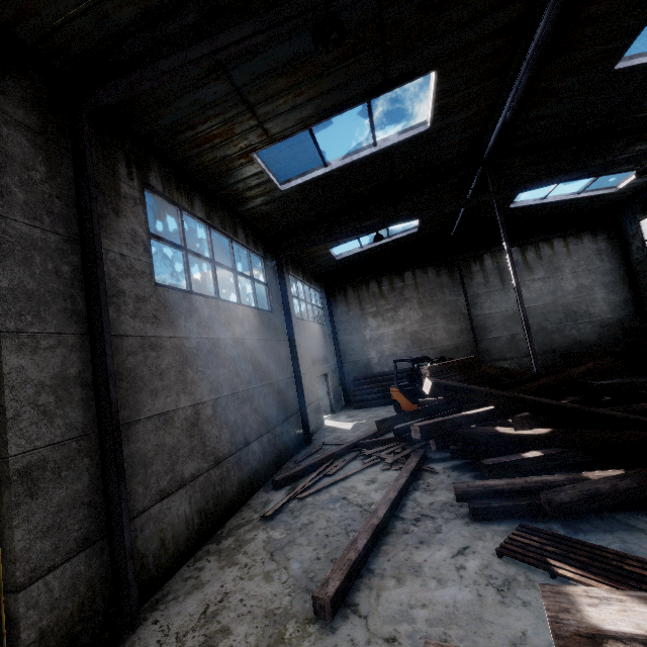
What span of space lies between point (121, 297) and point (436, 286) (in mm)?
16967

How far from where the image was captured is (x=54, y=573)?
3574mm

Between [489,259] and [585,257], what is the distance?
4654 mm

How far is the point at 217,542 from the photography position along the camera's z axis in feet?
19.4

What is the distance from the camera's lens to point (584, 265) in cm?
1714

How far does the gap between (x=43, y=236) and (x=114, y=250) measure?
107 centimetres

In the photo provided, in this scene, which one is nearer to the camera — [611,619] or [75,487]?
[611,619]

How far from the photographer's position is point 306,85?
6332mm

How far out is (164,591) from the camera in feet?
15.6

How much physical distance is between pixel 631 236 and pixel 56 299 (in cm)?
2270

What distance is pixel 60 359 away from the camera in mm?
4074

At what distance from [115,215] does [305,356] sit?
31.4 ft

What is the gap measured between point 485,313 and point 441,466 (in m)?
12.9

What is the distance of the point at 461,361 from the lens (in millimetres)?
12102

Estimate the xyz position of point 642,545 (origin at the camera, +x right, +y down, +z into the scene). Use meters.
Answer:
(3.98, 2.77, 4.04)

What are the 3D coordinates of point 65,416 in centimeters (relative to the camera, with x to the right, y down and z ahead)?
(-320, 114, 400)

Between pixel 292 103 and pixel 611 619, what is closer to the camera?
pixel 611 619

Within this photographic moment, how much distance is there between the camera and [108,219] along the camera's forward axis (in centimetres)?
522

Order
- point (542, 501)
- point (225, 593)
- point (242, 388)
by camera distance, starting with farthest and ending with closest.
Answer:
point (242, 388)
point (542, 501)
point (225, 593)

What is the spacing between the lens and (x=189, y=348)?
6.56 meters

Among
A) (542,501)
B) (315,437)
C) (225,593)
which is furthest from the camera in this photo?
(315,437)

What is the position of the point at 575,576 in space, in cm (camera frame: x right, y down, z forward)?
(281, 283, 361)

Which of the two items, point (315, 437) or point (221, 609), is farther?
point (315, 437)
